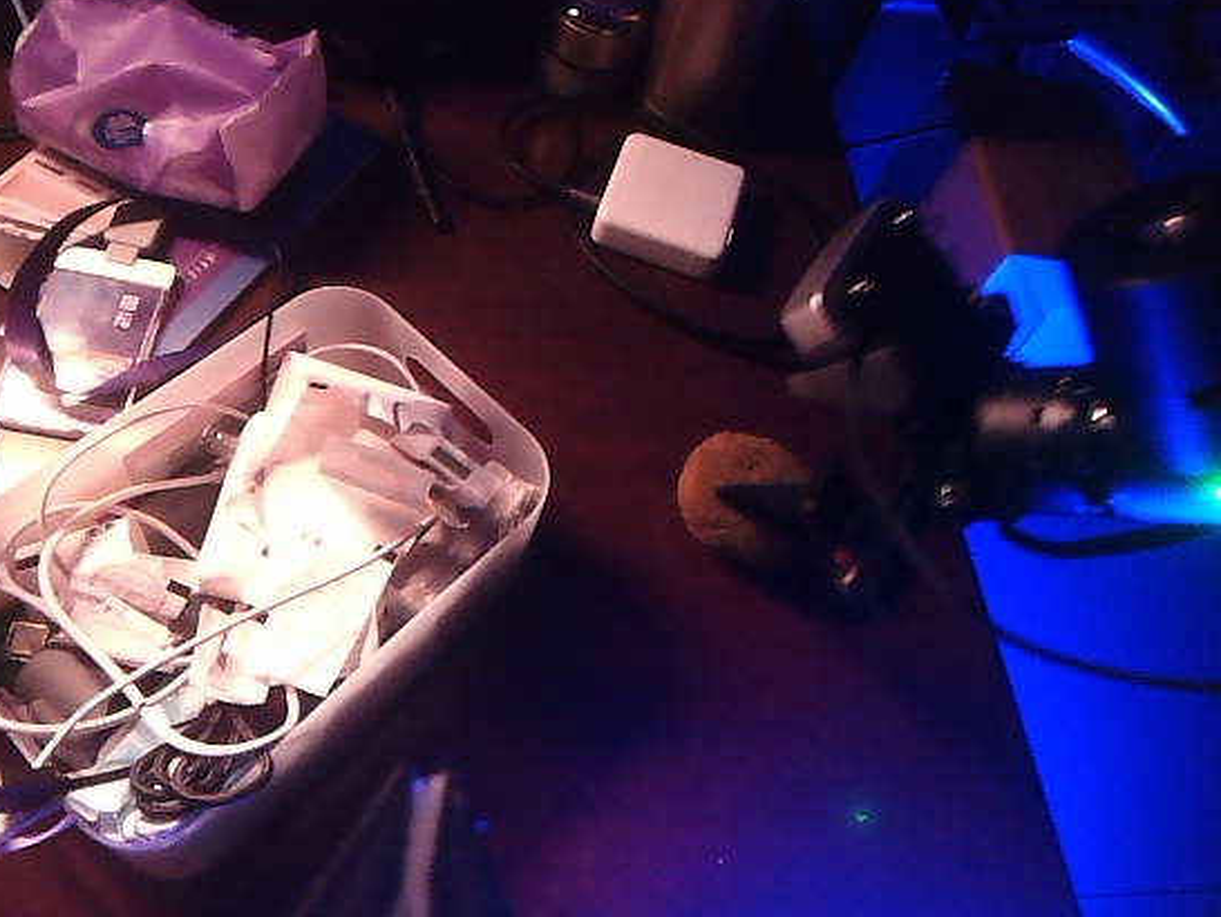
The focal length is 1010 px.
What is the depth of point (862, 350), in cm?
38.1
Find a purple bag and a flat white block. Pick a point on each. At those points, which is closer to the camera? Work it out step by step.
Purple bag: pixel (159, 90), depth ≈ 52.4 cm
Flat white block: pixel (671, 202), depth ≈ 60.6 cm
Comparison: 52.4 < 60.6
Closer: purple bag
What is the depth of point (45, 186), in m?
0.565
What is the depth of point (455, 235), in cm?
60.7
